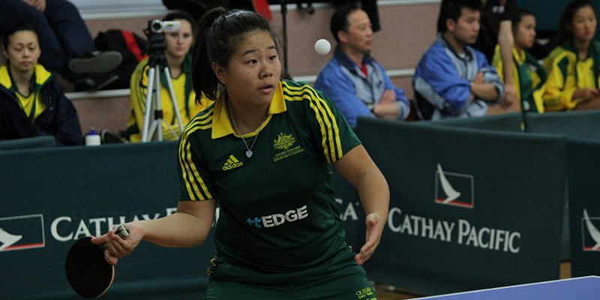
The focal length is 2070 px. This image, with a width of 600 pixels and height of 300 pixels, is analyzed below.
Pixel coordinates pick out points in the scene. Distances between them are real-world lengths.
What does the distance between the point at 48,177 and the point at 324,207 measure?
465 centimetres

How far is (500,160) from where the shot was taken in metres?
11.4

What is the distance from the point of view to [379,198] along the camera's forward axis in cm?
655

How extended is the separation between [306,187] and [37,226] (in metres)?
4.74

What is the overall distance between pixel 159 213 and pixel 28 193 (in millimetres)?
846

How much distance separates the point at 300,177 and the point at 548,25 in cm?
1409

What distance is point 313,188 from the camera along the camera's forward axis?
6.67 m

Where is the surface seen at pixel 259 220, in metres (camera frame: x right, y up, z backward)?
(-0.13, -0.23, -6.65)

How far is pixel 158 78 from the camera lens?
13805 mm

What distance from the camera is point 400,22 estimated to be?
18094mm

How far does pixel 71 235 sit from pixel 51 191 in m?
0.26

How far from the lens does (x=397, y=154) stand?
39.9 feet

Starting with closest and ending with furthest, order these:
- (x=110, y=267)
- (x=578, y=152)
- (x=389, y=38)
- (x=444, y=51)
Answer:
1. (x=110, y=267)
2. (x=578, y=152)
3. (x=444, y=51)
4. (x=389, y=38)

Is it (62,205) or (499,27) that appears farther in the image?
(499,27)

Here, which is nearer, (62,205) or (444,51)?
(62,205)

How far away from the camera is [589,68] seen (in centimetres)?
1747

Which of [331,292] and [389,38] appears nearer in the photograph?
[331,292]

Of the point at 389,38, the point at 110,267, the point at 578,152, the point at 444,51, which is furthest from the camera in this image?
the point at 389,38

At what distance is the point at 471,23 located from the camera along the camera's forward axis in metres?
15.2

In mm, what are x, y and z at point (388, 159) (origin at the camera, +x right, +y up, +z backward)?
(525, -55, -12242)

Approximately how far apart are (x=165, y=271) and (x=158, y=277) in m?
0.05

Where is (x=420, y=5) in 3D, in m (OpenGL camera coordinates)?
(1.06, 1.27, -18.17)

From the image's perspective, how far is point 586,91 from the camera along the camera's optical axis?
17.0 meters
